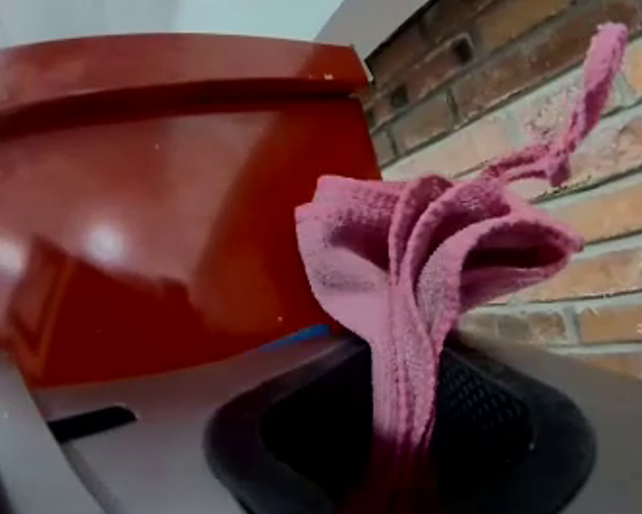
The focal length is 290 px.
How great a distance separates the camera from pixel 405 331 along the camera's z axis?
0.291 ft

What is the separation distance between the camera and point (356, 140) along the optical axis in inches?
5.18

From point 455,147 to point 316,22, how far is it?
22.4 cm

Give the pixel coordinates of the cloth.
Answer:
(422, 257)

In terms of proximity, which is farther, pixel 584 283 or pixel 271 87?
pixel 584 283

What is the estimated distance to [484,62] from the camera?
234 millimetres

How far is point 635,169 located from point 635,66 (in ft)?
0.31

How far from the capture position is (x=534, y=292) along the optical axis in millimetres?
280

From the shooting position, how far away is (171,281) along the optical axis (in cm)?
10.1

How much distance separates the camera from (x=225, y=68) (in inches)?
3.75

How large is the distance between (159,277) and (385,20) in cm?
33.1

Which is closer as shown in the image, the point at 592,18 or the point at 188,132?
the point at 188,132

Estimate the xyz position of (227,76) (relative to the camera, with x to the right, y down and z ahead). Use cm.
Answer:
(-3.8, -6.3, 9.6)

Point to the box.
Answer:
(124, 198)

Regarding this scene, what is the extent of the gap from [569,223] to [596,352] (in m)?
0.15

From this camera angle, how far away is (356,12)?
0.776ft

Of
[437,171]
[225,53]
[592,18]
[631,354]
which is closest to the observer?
[225,53]

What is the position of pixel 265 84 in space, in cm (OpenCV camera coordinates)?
(-2.5, -6.5, 10.4)

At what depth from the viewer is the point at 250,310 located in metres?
0.11
